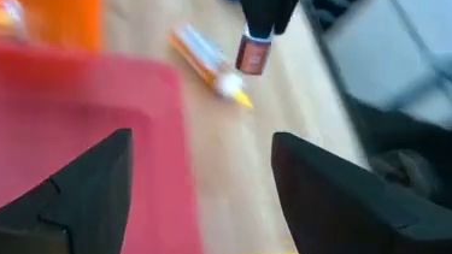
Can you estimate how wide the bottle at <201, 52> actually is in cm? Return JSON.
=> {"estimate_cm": 3.1}
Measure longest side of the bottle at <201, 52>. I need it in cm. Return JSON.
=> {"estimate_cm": 11.8}
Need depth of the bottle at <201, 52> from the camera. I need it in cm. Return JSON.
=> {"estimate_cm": 42.9}
